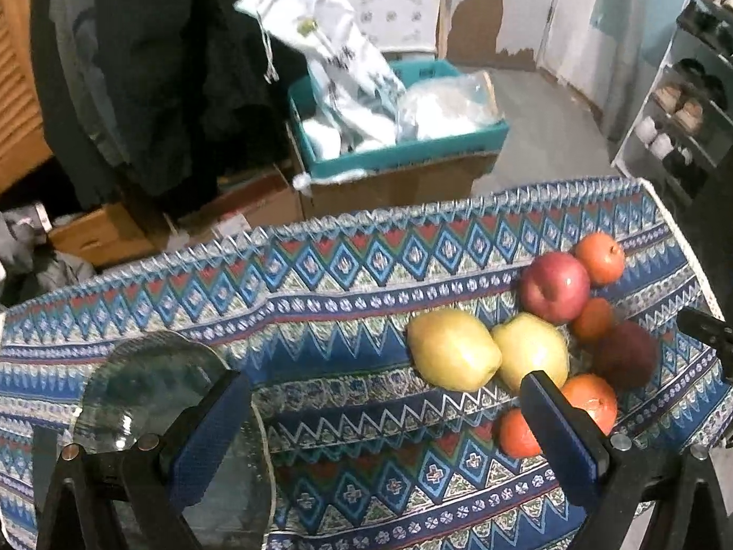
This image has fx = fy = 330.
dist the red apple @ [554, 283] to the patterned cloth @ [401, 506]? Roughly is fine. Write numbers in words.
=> twenty-three centimetres
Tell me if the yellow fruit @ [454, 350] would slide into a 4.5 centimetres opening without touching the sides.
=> no
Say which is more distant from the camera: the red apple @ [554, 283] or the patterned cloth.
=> the red apple
